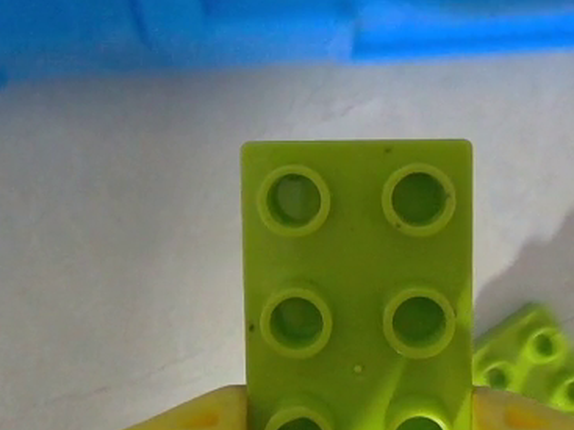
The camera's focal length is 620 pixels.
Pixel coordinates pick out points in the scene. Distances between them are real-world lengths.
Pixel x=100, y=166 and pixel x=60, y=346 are 51 millimeters apart.
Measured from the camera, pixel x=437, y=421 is 79 millimeters away.
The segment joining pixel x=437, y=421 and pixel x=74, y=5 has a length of 98 millimeters.
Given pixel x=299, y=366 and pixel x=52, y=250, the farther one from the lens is pixel x=52, y=250.
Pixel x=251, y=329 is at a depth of 85 millimeters.
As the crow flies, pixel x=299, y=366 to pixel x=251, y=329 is 8 millimeters.
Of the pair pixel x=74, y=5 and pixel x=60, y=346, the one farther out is pixel x=60, y=346.
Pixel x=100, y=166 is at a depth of 180 millimeters.
